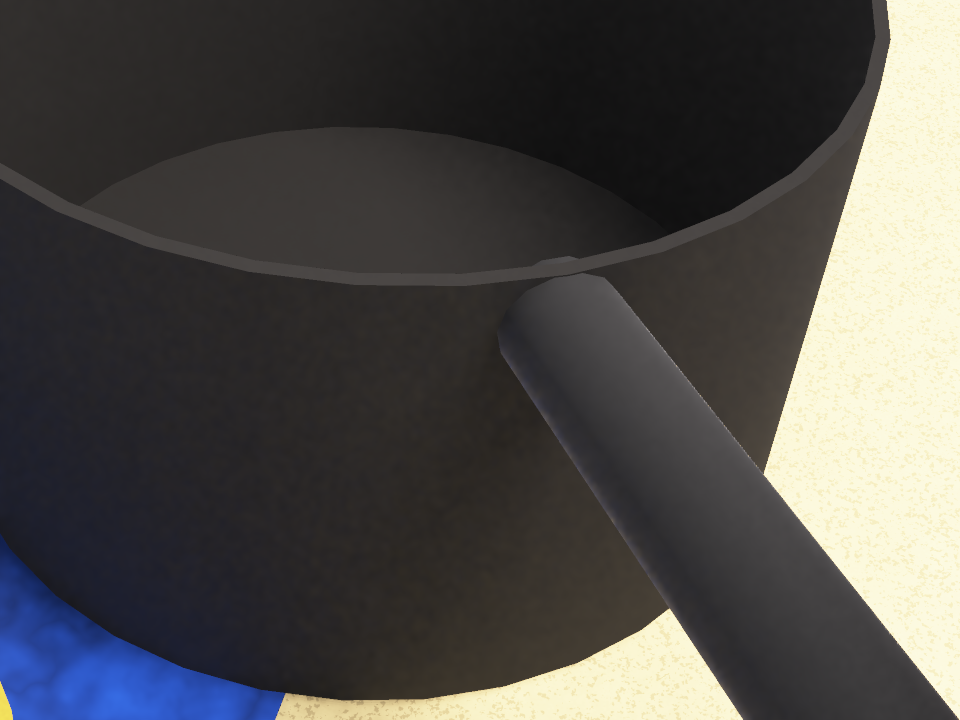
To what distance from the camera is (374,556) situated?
1.120ft

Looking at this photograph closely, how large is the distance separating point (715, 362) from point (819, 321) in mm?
139

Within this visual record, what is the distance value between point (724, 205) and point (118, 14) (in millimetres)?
158

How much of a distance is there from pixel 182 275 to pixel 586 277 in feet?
0.215

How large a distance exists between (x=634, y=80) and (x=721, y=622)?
0.843 ft

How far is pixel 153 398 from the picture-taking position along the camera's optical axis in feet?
1.055

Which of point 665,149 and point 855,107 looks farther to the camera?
point 665,149

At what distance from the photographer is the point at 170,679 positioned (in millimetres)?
374

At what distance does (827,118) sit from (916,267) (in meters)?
0.106

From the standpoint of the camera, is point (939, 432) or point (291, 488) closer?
point (291, 488)

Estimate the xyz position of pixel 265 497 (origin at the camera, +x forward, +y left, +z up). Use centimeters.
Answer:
(33.2, 3.9, -2.5)

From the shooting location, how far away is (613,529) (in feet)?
1.169

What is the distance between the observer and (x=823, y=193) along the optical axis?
0.335m

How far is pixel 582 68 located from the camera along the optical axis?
1.573ft

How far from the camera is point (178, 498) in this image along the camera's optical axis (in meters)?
0.338

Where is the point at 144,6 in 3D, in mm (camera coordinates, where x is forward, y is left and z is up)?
(458, 84, 88)

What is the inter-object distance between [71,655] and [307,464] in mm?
86

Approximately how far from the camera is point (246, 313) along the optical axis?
0.984ft

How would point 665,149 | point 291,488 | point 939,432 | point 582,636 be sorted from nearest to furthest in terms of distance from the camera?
point 291,488
point 582,636
point 939,432
point 665,149

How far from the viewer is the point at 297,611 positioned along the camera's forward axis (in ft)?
1.163

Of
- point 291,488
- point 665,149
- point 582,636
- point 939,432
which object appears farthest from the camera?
point 665,149

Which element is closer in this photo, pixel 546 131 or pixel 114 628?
pixel 114 628

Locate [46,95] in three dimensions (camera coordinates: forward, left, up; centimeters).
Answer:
(44.6, 10.5, 6.4)
